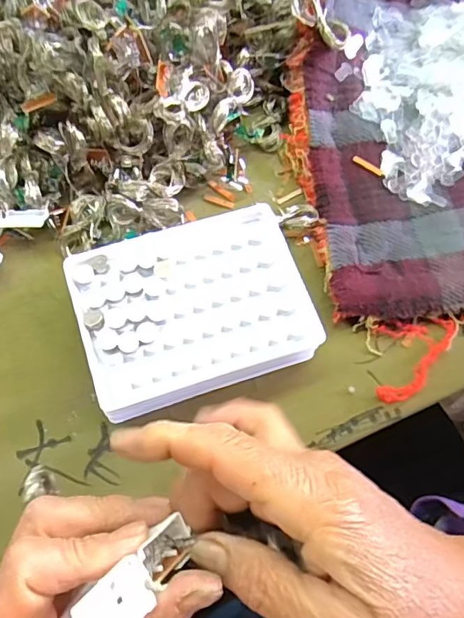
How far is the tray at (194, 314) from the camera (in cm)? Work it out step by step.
Opposite edges: (82, 343), (303, 280)
True size ≈ 13.6 cm
Apparent size = √((303 − 82)² + (343 − 280)²) = 230 px
Focal length ≈ 500 px
Depth = focal length × true size ÷ apparent size = 500 × 13.6 ÷ 230 = 29.6 cm
